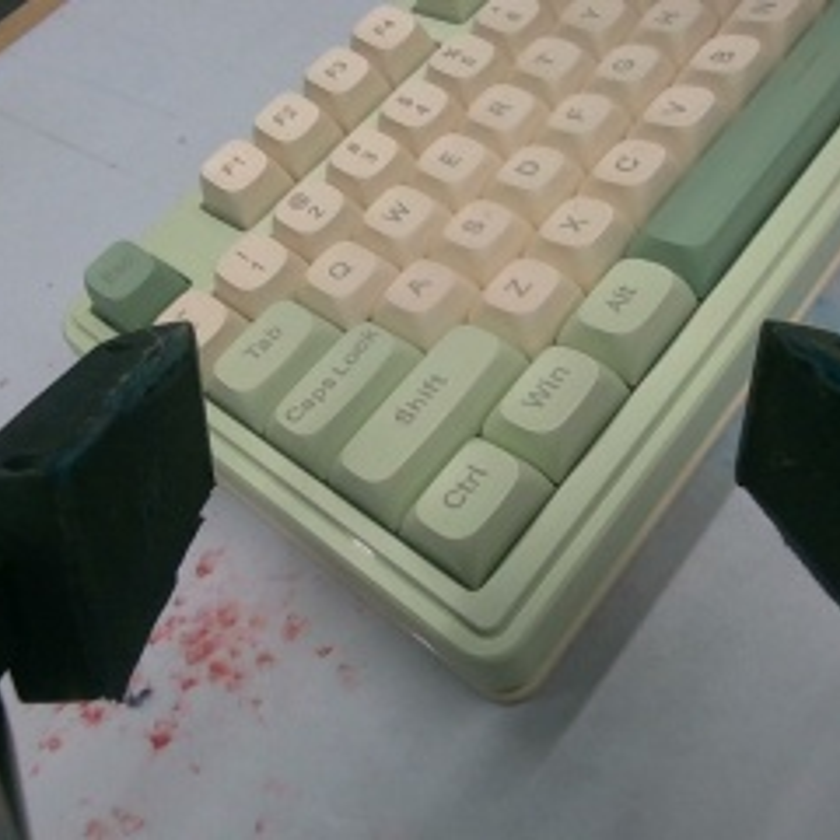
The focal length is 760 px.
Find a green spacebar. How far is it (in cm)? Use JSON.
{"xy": [708, 218], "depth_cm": 14.6}
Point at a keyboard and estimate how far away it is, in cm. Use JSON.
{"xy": [484, 250], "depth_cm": 15.6}
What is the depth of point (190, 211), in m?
0.194
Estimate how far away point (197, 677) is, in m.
0.156
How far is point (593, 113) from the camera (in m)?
0.169
